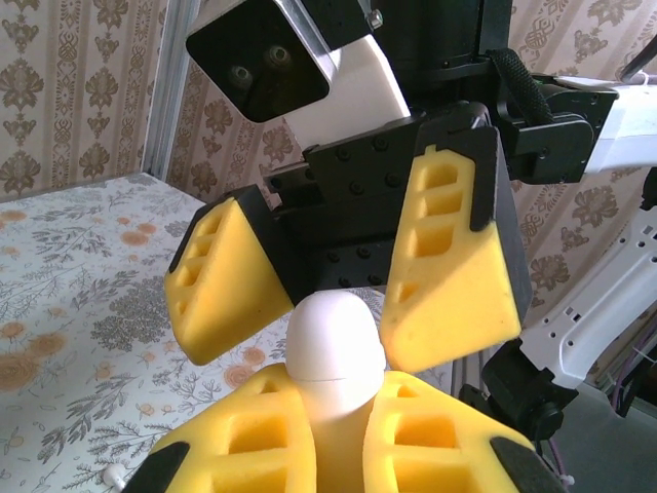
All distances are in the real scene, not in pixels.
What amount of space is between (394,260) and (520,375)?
40.5 cm

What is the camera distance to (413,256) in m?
0.103

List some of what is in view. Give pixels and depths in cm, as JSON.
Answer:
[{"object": "white egg-shaped charging case", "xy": [331, 344], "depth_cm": 7.8}]

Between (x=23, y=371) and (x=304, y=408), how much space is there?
1.390ft

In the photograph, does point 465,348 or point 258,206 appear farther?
point 258,206

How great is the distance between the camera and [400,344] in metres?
0.093

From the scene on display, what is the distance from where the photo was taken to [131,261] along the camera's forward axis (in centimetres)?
57.4

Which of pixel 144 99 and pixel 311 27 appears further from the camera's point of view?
pixel 144 99

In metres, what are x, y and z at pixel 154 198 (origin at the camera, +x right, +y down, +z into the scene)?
(-0.338, -0.092, 0.757)

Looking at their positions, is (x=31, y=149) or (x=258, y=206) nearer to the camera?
(x=258, y=206)

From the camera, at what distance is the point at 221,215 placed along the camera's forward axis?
0.163 m

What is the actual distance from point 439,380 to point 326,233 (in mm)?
487

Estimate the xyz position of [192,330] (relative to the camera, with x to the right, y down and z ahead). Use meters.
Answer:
(-0.047, 0.028, 0.133)

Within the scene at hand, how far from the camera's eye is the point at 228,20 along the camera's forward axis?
127 mm

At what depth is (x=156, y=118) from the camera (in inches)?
32.87

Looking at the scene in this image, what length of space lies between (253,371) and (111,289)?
214 millimetres

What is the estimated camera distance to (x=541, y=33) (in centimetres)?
60.7

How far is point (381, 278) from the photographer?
0.181 meters
